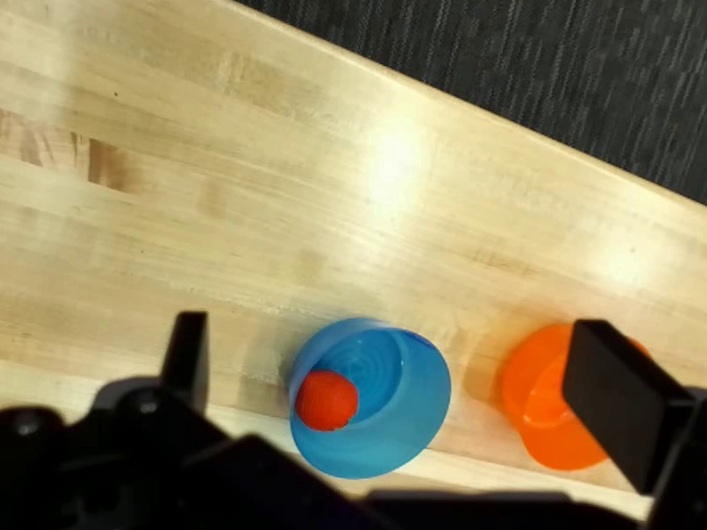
How far away does the orange bowl at (x=522, y=385) sit from the point where this was shot (inches)? Number only.
21.1
The blue bowl at (x=390, y=441) — depth (inches)? Number only.
19.7
Which would the camera see as farther away: the surface at (x=10, y=133) or the surface at (x=466, y=390)?
surface at (x=466, y=390)
Which is further off, the surface at (x=513, y=27) or the surface at (x=147, y=290)?
surface at (x=513, y=27)
